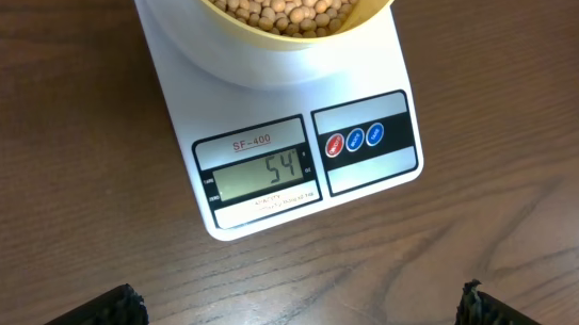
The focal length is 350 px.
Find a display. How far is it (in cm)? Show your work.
Location: (244, 178)
Edge pixels: (218, 186), (299, 163)
Apparent size = sqrt((299 - 218)^2 + (186 - 163)^2) = 84 px
Physical size: about 5.1 cm
Depth = focal length * physical size / apparent size = 350 * 5.1 / 84 = 21.2 cm
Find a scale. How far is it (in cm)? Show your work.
Location: (294, 119)
Edge pixels: (172, 122), (400, 51)
Apparent size = sqrt((400 - 172)^2 + (122 - 51)^2) = 239 px
Physical size: about 15.0 cm
Depth = focal length * physical size / apparent size = 350 * 15.0 / 239 = 22.0 cm
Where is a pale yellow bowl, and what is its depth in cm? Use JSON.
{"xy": [252, 38], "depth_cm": 15.2}
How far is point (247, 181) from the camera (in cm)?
20.6
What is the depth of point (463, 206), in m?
0.267
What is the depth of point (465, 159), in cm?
26.7
